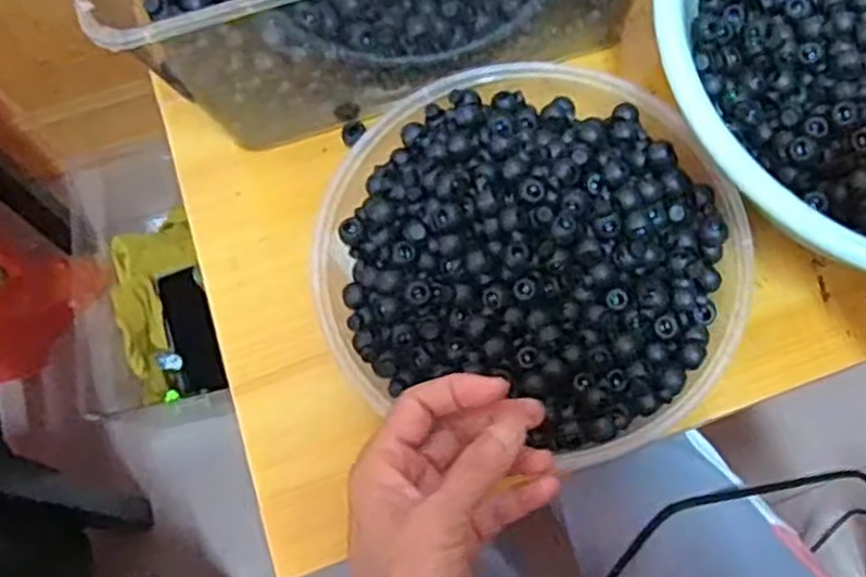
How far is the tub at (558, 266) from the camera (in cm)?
44.9
